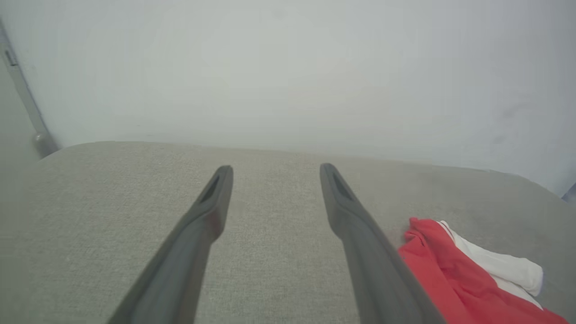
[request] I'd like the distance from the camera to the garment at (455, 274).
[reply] About 8.8 in
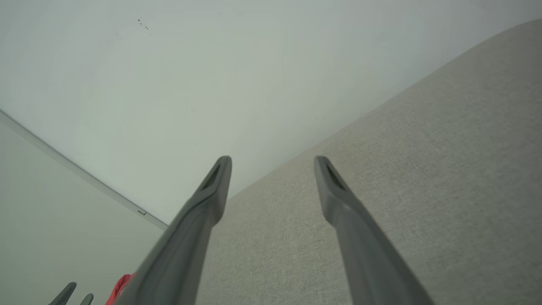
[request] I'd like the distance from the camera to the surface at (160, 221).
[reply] About 41.8 in
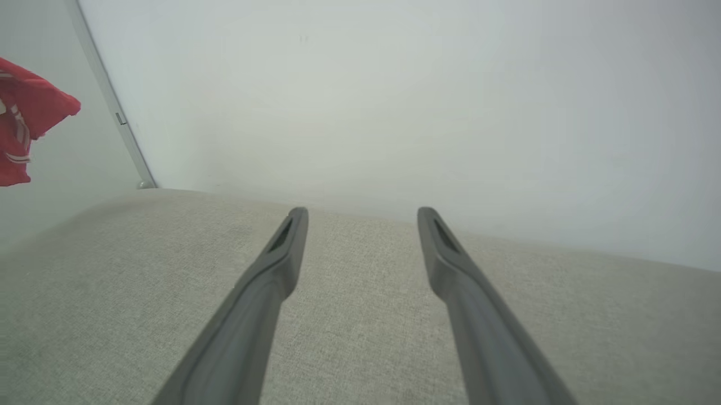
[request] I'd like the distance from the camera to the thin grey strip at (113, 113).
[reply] About 31.0 in
